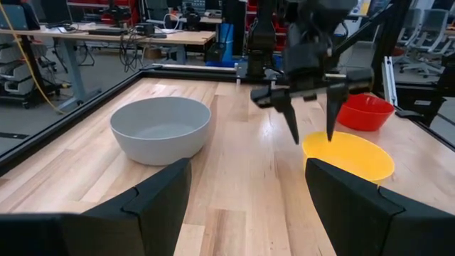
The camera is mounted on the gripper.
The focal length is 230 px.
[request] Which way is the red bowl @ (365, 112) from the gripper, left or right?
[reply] Right
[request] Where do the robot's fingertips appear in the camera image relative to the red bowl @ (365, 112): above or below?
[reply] Below
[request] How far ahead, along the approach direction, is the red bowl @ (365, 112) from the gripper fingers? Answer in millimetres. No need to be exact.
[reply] 345 millimetres
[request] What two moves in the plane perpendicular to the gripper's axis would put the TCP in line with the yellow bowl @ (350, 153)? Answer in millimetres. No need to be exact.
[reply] Right 183 millimetres, then down 105 millimetres
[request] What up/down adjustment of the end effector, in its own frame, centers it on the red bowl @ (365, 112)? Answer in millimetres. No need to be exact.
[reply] Down 68 millimetres
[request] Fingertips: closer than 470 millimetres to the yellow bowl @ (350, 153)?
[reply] Yes
